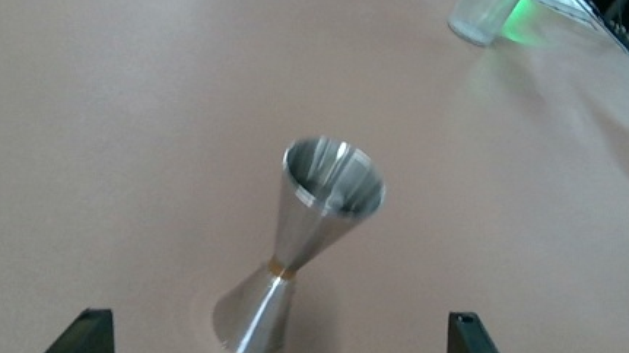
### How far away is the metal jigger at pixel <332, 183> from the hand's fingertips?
The gap is 102 mm.

